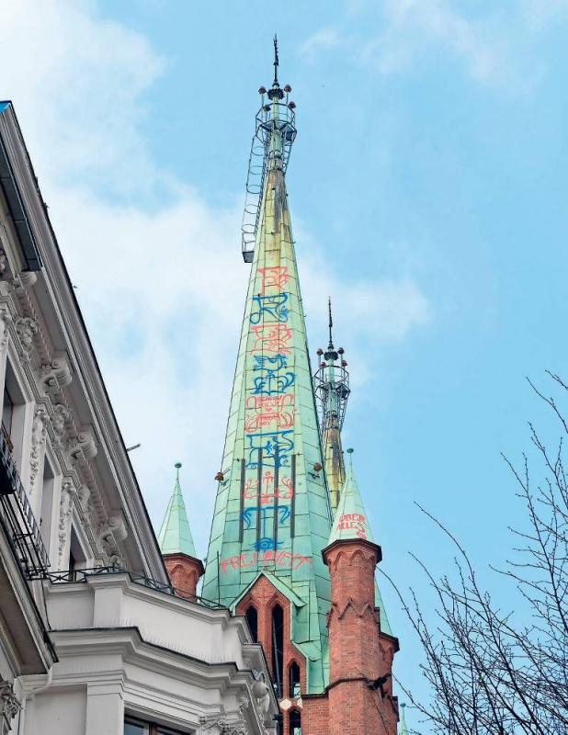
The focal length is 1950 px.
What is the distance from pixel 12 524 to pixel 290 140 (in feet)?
180

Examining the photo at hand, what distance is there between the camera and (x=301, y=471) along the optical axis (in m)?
64.1

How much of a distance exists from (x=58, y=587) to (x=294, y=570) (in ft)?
136

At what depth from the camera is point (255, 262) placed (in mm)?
70500

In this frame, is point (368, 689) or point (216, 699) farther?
point (368, 689)

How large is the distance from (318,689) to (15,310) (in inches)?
1540

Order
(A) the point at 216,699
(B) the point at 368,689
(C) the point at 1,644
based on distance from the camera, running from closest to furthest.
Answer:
(C) the point at 1,644 → (A) the point at 216,699 → (B) the point at 368,689

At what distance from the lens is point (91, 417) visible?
80.7ft

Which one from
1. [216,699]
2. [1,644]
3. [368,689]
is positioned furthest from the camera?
[368,689]

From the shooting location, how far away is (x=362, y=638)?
187ft

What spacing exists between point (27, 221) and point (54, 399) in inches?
134

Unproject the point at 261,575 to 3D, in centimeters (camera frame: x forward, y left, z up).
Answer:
(6200, 72, -662)

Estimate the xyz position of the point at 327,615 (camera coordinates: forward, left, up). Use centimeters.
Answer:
(5938, -133, -755)

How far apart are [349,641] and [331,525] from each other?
23.8 ft

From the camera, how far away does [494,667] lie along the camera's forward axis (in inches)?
642

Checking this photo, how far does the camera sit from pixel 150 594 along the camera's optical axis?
72.1 ft

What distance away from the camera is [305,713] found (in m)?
58.2

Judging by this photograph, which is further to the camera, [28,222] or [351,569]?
[351,569]

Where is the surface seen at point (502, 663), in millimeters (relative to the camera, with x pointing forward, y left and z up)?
(16328, -1829, -2483)

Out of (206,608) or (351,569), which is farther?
(351,569)

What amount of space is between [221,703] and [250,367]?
1790 inches

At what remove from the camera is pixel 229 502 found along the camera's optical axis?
2511 inches

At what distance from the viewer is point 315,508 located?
210 ft
